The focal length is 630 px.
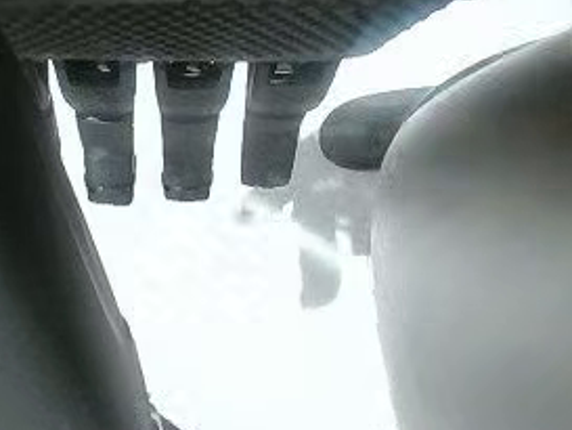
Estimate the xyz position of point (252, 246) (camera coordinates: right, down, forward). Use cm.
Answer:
(-3.4, 3.3, 66.5)

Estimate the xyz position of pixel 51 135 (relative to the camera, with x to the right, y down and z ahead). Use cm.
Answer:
(-2.3, -0.8, 6.3)

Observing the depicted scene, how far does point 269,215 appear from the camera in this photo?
659mm

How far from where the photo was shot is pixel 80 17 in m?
0.072

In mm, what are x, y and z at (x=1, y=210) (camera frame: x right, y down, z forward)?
(-25, -1, 52)

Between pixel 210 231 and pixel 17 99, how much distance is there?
0.616m

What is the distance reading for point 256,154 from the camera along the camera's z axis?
0.579ft

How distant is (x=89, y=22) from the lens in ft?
0.244

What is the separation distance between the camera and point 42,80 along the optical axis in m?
0.101

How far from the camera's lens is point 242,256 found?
66.7 centimetres

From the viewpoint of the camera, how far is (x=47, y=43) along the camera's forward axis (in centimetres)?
8.0

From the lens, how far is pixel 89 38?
80mm

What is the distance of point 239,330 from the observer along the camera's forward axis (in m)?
0.674
